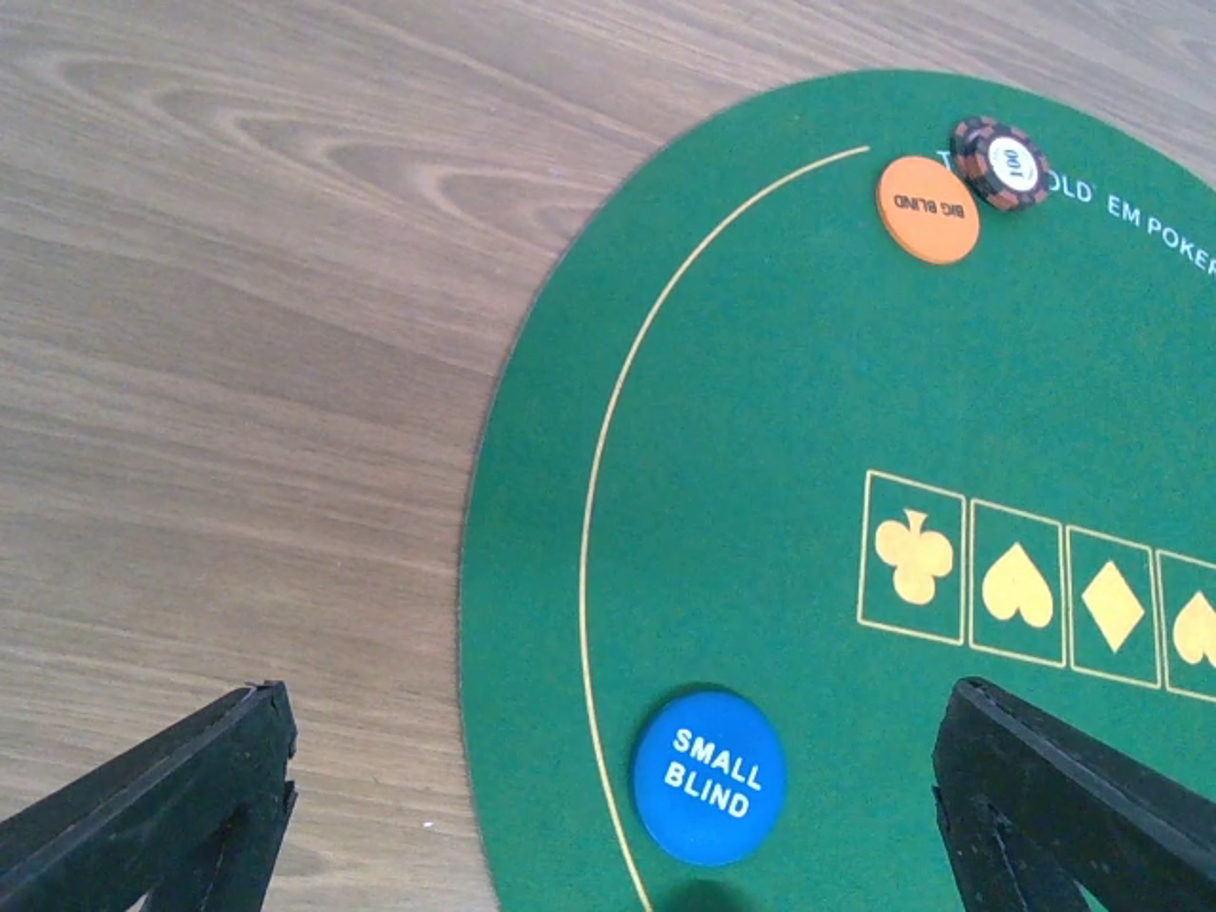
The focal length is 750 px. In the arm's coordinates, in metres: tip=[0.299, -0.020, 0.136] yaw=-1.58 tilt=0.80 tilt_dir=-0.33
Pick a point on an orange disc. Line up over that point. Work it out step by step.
Orange disc: at (926, 208)
Going straight down, the gripper lands at: (476, 714)
Gap right in the picture ≈ 0.176 m
Gap up in the picture ≈ 0.196 m
Picture right, in the arm's axes = (cos(yaw), sin(yaw)) = (cos(-1.58), sin(-1.58)) = (-0.009, -1.000)
Picture up, in the arm's axes = (-sin(yaw), cos(yaw)) = (1.000, -0.009)
Move = gap right × picture right + gap up × picture up = 0.176 × (-0.009, -1.000) + 0.196 × (1.000, -0.009) = (0.194, -0.178) m
Goal = tip + move = (0.299, -0.020) + (0.194, -0.178) = (0.493, -0.198) m
Distance to move = √(0.194² + (-0.178)²) = 0.263 m
Lined up to begin with (within 0.02 m)? 0.263 ≥ 0.02, so no
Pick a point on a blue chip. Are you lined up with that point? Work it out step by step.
Blue chip: at (707, 759)
Going straight down, the gripper lands at: (476, 714)
Gap right in the picture ≈ 0.068 m
Gap up in the picture ≈ -0.013 m
Picture right, in the arm's axes = (cos(yaw), sin(yaw)) = (cos(-1.58), sin(-1.58)) = (-0.009, -1.000)
Picture up, in the arm's axes = (-sin(yaw), cos(yaw)) = (1.000, -0.009)
Move = gap right × picture right + gap up × picture up = 0.068 × (-0.009, -1.000) + (-0.013) × (1.000, -0.009) = (-0.014, -0.068) m
Goal = tip + move = (0.299, -0.020) + (-0.014, -0.068) = (0.285, -0.088) m
Distance to move = √((-0.014)² + (-0.068)²) = 0.069 m
Lined up (within 0.02 m)? 0.069 ≥ 0.02, so no
